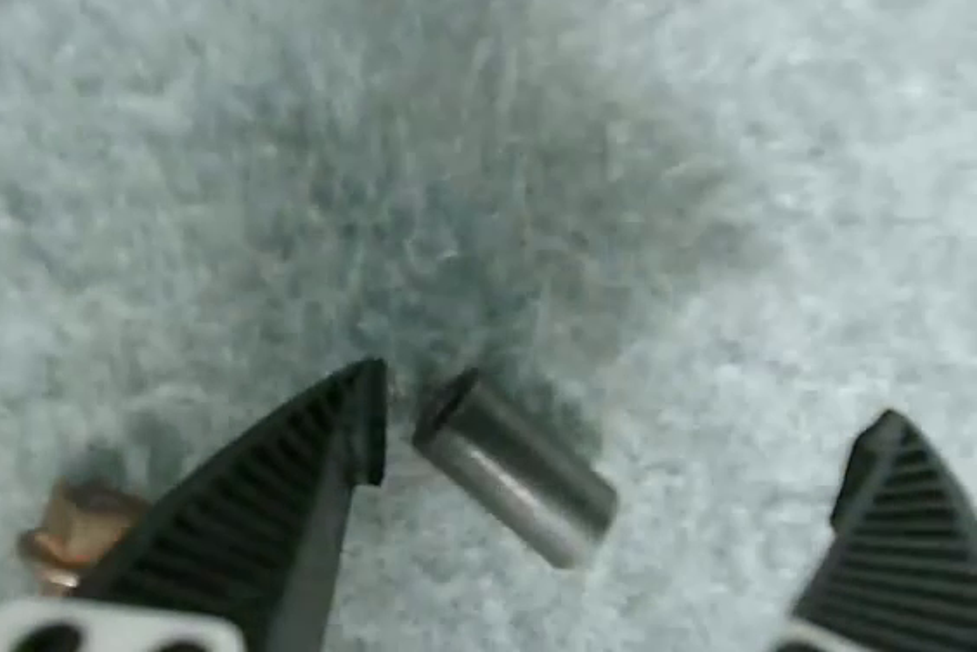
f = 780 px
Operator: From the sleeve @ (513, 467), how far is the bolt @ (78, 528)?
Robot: ~2.6 inches
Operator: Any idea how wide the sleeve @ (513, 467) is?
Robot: ~0.7 inches
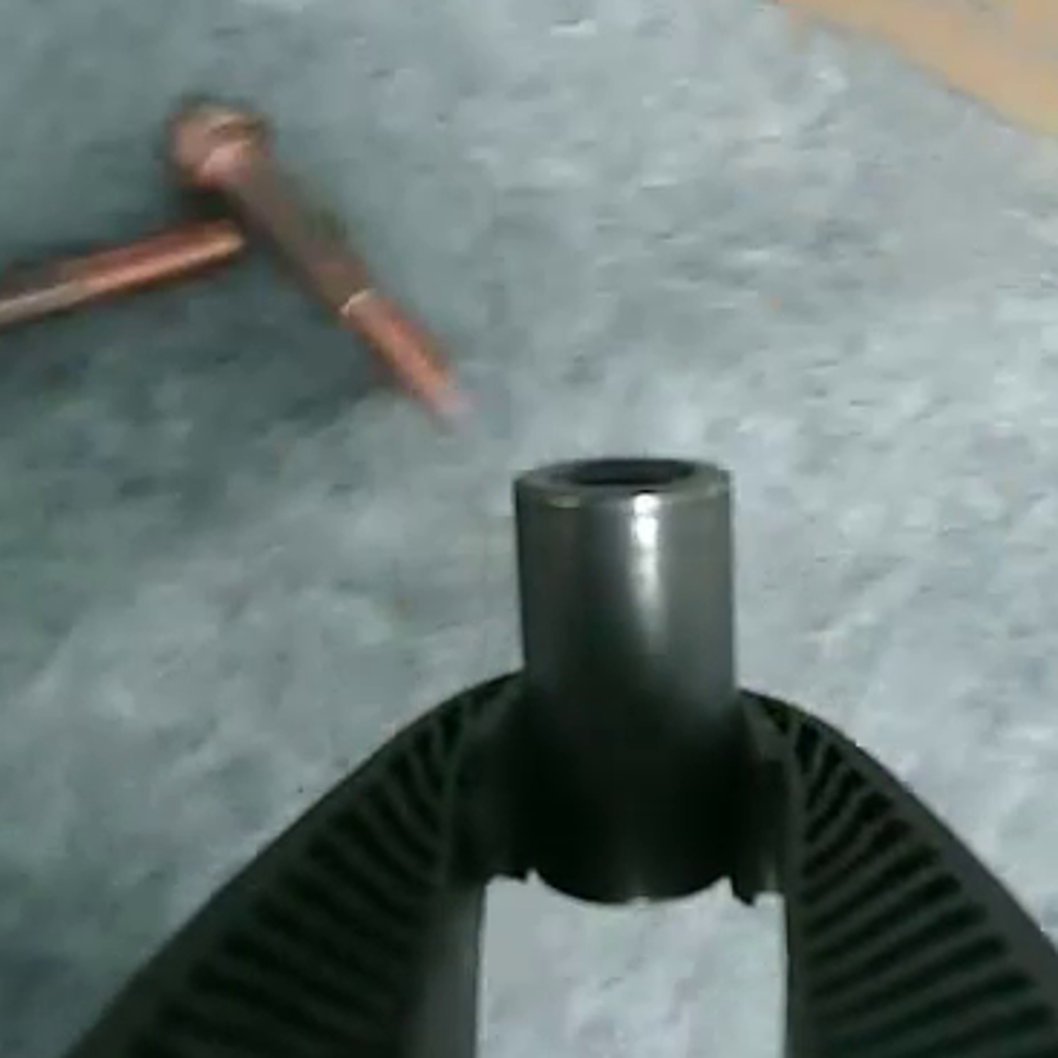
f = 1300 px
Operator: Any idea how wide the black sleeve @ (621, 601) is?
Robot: ~0.7 inches
